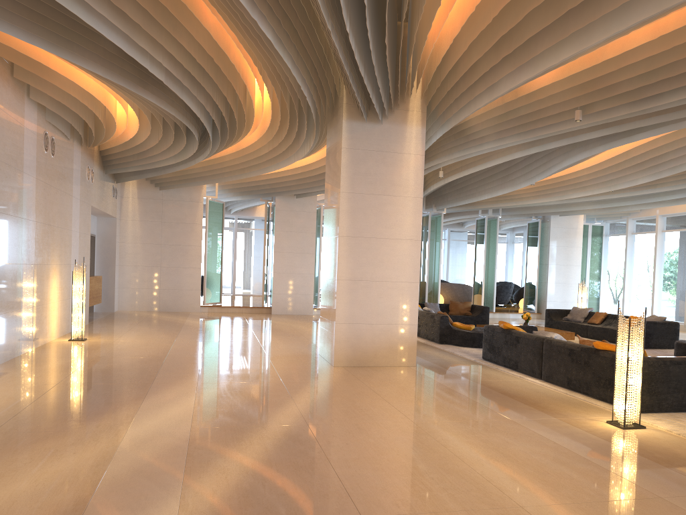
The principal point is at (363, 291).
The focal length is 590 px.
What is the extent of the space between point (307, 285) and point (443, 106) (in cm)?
1044

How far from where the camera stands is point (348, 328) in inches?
337

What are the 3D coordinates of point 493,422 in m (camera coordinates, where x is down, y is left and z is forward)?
(1.24, -1.23, 5.65)

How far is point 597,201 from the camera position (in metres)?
17.2

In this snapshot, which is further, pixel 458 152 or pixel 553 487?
pixel 458 152

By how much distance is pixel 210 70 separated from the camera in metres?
7.42

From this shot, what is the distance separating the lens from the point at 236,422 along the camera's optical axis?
5284mm

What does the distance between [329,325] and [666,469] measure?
212 inches

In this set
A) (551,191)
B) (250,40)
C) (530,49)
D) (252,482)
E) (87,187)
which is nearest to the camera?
(252,482)

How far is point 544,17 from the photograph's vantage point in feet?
17.7

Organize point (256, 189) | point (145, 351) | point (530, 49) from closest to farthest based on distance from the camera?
point (530, 49)
point (145, 351)
point (256, 189)

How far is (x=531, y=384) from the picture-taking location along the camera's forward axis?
7.72 meters

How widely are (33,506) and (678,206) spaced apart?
18.6m

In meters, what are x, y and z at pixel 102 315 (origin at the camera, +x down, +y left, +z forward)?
(0.61, 6.72, 15.31)

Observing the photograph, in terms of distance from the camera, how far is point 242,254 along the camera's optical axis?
25080 millimetres

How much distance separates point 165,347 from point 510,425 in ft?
21.0

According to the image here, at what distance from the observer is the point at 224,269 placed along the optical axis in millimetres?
24921

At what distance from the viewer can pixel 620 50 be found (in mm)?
6641

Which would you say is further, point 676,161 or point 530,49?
point 676,161

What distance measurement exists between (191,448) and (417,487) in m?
1.75

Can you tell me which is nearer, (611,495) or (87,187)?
(611,495)

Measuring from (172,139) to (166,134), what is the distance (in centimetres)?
86

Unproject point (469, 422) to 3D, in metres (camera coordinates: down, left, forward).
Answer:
(1.23, -1.00, 5.58)
